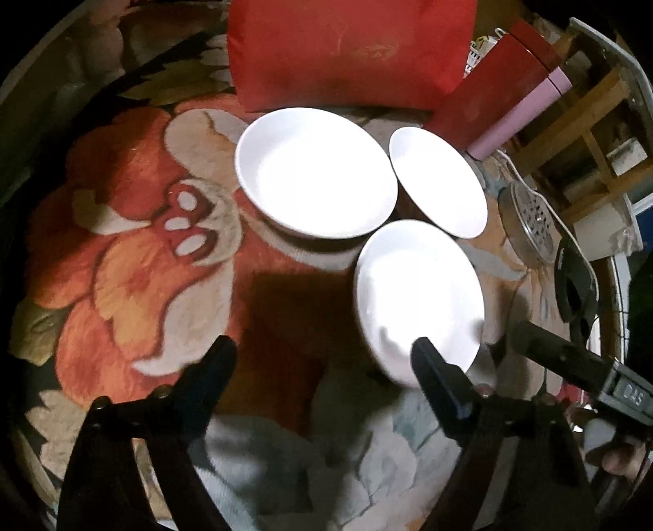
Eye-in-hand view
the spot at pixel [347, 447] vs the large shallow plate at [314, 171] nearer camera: The spot at pixel [347, 447].
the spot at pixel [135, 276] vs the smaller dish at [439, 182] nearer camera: The spot at pixel [135, 276].
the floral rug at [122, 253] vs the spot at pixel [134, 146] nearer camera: The floral rug at [122, 253].
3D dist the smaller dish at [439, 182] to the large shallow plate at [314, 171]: 126 millimetres.
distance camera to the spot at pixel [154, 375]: 123 millimetres.
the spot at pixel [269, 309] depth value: 161 millimetres.
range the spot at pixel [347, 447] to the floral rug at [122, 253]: 213 millimetres.
